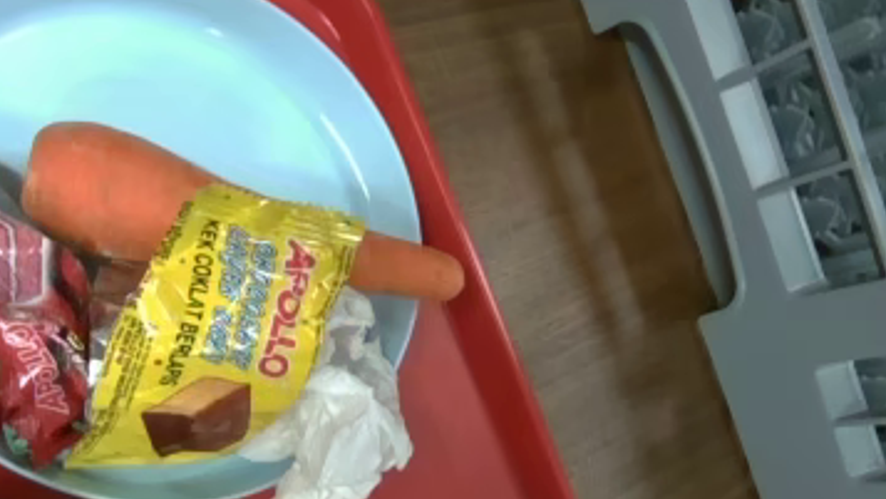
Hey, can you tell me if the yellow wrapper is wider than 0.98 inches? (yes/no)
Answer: yes
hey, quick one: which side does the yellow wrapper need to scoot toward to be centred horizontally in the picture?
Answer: right
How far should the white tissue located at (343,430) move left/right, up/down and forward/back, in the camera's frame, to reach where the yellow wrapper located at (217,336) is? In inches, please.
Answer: 1.2 inches to the left; 1.1 inches up; 1.3 inches back
